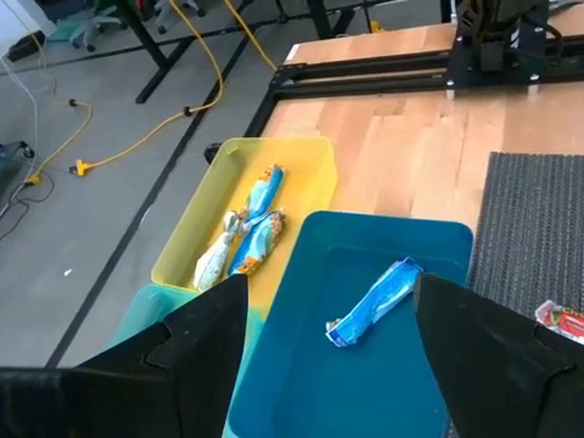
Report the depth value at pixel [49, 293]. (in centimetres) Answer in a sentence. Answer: Seen from the camera, pixel [49, 293] lies at a depth of 199.4 cm.
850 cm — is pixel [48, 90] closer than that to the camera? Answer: yes
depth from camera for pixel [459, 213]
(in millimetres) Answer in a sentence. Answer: The distance from the camera to pixel [459, 213] is 484 mm.
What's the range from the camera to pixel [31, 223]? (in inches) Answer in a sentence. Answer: The z-distance from the camera to pixel [31, 223] is 97.0 in.
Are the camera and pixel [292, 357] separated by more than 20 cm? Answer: yes
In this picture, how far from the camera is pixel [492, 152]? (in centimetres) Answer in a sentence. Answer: In camera coordinates, pixel [492, 152] has a depth of 51.9 cm.
